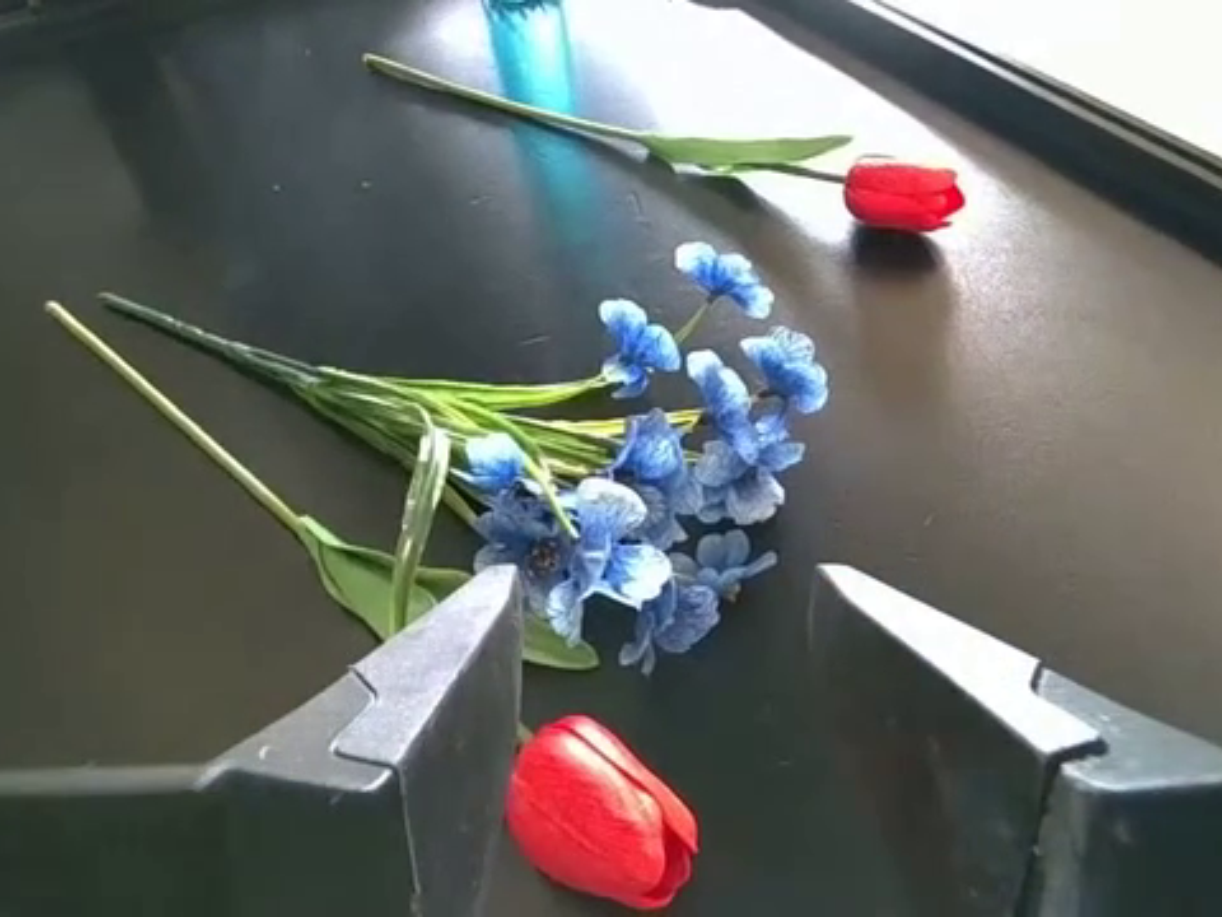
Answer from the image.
Measured across, the red tulip at (905, 194) comes to 2.5cm.
Measured from the camera, the green flower stem at (77, 329) is 33.6cm away.
End to end, the red tulip at (905, 194) spans about 4.6cm.
Measured from the camera, the farther of the red tulip at (905, 194) and the leaf at (683, 151) is the leaf.
The direct distance between the leaf at (683, 151) and the green flower stem at (77, 329) works out to 27.2cm.
